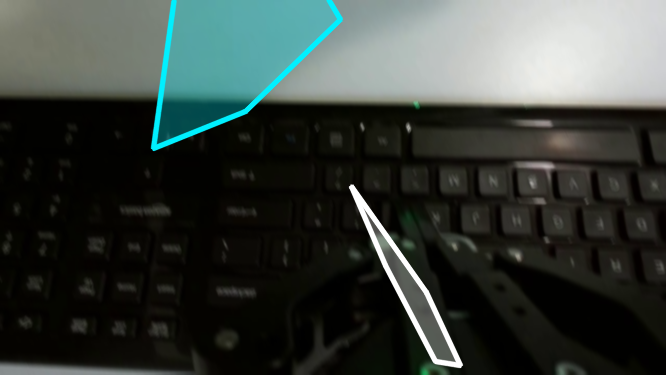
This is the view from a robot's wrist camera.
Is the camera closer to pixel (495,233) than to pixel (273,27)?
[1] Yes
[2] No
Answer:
[1]
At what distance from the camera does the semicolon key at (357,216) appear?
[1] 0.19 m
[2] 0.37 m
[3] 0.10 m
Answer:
[1]
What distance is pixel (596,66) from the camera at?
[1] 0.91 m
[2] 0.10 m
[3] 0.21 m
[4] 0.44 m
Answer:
[3]
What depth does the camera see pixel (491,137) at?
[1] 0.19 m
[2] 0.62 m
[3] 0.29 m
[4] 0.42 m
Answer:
[1]
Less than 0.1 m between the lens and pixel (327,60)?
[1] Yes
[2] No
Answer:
[2]
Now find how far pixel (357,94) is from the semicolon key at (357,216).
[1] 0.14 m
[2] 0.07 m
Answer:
[2]
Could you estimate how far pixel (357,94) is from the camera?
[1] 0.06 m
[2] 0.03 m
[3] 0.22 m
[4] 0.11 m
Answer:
[3]
